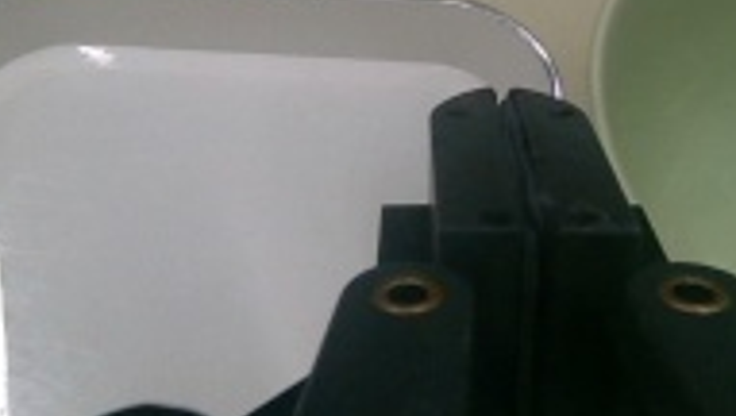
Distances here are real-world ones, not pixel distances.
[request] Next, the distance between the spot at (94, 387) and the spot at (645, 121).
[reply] 0.128m
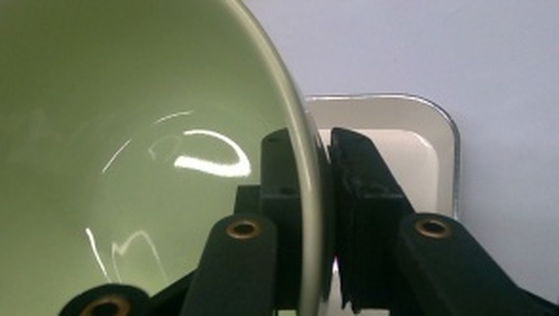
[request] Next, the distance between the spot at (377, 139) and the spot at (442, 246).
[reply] 0.146m
